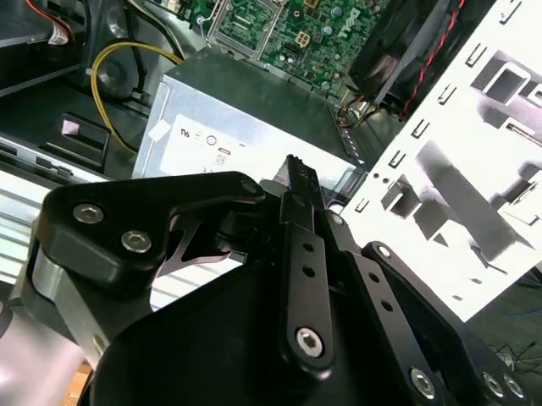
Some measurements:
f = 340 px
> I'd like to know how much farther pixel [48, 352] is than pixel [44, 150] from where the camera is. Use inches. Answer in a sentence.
The offset in depth of pixel [48, 352] relative to pixel [44, 150] is 7.0 inches.
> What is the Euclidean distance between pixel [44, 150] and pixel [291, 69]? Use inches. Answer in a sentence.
distance from pixel [44, 150] to pixel [291, 69] is roughly 8.7 inches
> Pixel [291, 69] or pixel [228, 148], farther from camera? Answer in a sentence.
Comparing how far pixel [291, 69] and pixel [228, 148] are from the camera, the farther is pixel [291, 69].
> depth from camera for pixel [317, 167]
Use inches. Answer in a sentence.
Seen from the camera, pixel [317, 167] lies at a depth of 8.8 inches.
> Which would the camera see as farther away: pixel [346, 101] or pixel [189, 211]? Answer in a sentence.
Ranking pixel [346, 101] and pixel [189, 211] by depth, the farther comes out as pixel [346, 101].
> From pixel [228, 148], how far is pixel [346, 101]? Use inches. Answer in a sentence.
The segment joining pixel [228, 148] and pixel [346, 101] has a length of 5.8 inches.
